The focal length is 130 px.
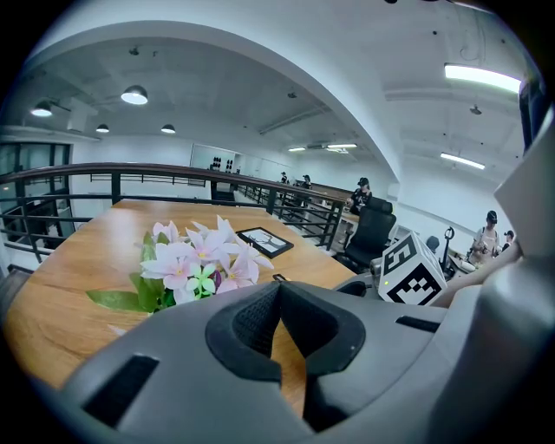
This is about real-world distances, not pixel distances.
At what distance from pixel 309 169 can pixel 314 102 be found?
323.0 cm

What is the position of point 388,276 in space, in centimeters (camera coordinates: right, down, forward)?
(13.5, 6.8, 12.4)

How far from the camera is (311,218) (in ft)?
9.085

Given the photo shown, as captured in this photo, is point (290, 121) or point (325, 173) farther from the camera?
point (325, 173)

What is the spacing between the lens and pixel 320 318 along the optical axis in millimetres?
62

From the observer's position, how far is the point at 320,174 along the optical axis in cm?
551.6

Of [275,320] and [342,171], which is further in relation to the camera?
[342,171]

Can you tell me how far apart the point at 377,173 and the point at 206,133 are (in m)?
6.752

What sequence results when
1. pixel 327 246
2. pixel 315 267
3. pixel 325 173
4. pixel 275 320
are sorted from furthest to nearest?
1. pixel 325 173
2. pixel 327 246
3. pixel 315 267
4. pixel 275 320

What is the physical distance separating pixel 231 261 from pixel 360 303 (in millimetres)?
122

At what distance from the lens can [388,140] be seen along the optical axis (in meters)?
2.131

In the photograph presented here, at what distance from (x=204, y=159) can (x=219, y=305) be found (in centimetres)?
686.0

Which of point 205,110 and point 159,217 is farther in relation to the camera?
point 205,110

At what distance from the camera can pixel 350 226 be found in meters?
1.934

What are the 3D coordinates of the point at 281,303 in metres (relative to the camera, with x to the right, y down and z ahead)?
(0.003, 0.068, 0.097)

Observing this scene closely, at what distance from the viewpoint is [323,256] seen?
54.1 cm

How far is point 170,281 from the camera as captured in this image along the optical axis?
9.5 centimetres

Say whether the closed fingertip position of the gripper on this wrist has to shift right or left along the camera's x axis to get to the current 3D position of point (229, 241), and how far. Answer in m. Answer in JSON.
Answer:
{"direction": "left", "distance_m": 0.066}

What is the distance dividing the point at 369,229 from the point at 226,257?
1942 millimetres

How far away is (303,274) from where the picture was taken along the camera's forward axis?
1.284ft

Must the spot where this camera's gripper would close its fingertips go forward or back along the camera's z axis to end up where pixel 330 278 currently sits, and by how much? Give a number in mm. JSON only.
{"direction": "forward", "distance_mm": 284}

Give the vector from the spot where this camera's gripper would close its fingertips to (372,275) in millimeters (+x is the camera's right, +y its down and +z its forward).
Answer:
(146, 36, 66)

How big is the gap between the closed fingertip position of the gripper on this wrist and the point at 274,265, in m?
0.306

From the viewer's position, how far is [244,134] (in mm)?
4974

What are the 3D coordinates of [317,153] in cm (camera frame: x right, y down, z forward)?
(183.7, -304.6, 546.0)

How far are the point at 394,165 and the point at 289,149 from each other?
4444mm

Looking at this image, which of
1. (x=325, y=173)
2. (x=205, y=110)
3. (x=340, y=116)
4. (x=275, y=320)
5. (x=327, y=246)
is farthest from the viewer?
(x=325, y=173)
